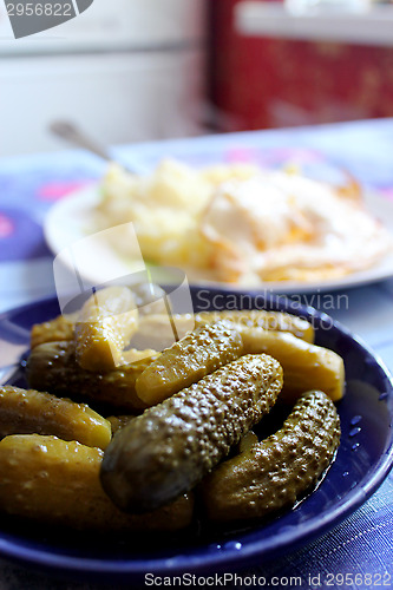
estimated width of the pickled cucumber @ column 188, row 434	2.8 centimetres
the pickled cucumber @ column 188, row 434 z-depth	30.8 centimetres
